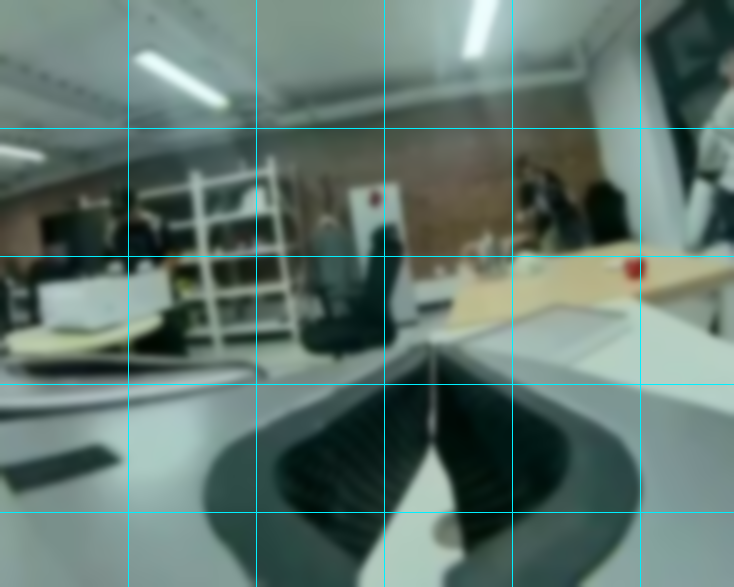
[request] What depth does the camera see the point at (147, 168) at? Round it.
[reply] 4.7 m
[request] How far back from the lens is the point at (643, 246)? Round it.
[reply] 1.5 m
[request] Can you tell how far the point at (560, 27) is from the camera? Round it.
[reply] 2.6 m
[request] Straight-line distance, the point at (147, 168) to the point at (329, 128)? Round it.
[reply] 2.8 m
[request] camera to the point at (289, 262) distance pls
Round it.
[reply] 4.4 m
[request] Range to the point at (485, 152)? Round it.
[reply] 3.8 m
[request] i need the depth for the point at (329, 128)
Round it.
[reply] 4.1 m
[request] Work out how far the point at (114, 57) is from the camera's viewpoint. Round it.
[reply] 2.5 m
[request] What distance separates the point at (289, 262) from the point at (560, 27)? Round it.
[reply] 4.1 m
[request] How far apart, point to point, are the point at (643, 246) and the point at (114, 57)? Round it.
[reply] 4.3 m
